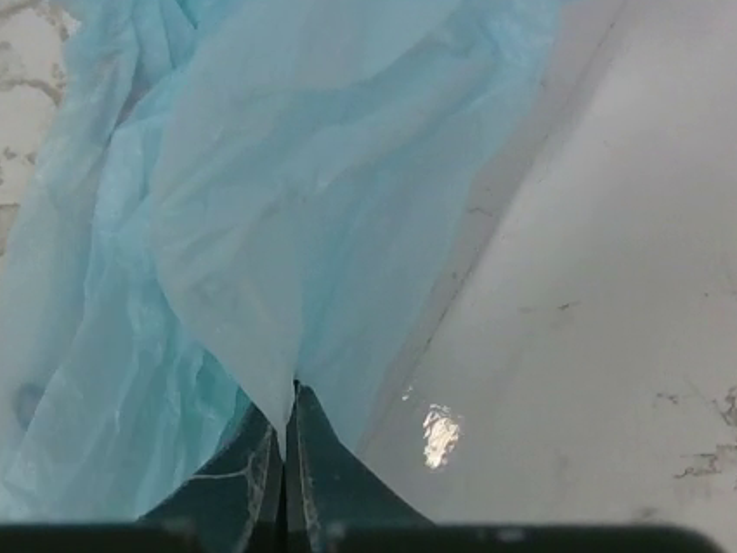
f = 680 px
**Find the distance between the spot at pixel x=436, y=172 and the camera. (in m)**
0.198 m

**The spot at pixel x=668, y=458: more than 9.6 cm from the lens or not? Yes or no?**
yes

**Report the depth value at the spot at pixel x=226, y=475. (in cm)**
9.1 cm

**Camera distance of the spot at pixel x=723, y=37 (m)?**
0.200 m

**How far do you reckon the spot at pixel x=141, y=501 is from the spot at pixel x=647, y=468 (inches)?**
5.6 in

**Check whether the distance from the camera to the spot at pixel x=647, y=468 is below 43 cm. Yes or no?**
yes

